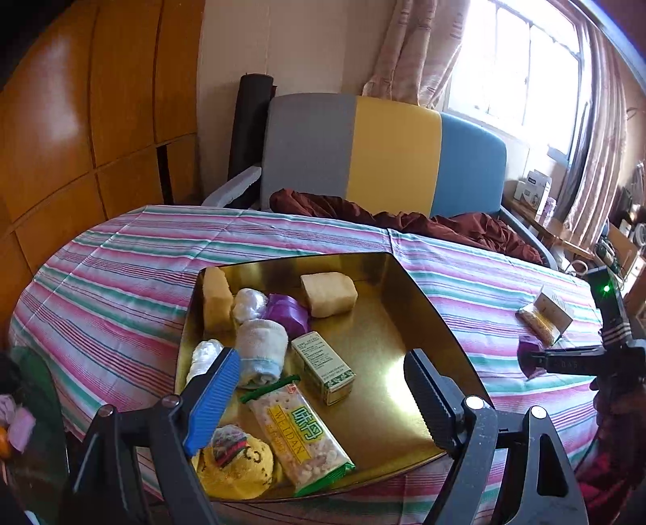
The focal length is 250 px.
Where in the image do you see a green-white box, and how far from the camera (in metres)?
[323,365], 0.226 metres

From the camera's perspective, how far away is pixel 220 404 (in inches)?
3.46

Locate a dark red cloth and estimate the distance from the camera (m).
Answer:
(403, 220), 0.563 m

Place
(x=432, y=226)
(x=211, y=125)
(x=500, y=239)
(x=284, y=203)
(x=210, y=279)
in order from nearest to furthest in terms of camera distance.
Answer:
(x=210, y=279) < (x=432, y=226) < (x=284, y=203) < (x=500, y=239) < (x=211, y=125)

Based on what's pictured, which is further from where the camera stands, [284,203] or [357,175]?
[357,175]

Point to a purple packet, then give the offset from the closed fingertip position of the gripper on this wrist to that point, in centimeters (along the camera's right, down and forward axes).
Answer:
(284, 315), offset (-4.1, 0.3, 14.7)

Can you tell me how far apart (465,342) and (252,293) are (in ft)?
0.958

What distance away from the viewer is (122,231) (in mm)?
491

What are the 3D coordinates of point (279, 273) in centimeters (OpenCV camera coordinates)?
(-5.8, -1.1, 34.1)

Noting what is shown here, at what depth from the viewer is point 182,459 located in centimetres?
4.6

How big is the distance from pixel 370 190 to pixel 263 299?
2.784ft

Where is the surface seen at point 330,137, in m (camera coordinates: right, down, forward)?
(0.039, -0.600, 0.909)

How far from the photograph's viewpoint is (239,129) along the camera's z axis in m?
0.972

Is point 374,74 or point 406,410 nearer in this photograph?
point 406,410

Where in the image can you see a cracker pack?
[298, 432]

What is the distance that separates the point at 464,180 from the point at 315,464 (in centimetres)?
115.3

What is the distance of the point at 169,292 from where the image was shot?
0.338 meters

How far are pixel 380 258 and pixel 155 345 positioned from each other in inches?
13.38

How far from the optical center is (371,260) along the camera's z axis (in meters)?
0.360

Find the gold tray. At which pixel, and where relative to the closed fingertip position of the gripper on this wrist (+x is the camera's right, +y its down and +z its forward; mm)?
(383,347), offset (77, 45, 158)

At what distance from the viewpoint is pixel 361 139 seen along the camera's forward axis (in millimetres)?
895

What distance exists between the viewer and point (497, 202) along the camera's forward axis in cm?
92.5

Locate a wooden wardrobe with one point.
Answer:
[80, 121]
